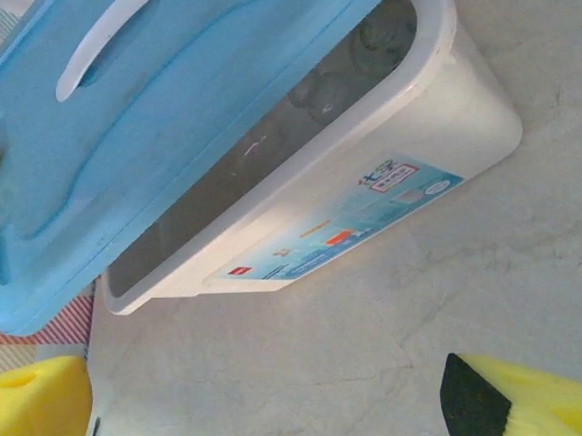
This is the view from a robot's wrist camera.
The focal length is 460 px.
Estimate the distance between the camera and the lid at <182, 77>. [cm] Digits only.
21.6

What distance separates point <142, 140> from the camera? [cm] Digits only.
21.9

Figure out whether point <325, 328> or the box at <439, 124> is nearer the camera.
box at <439, 124>

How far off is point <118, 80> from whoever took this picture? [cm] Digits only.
24.4

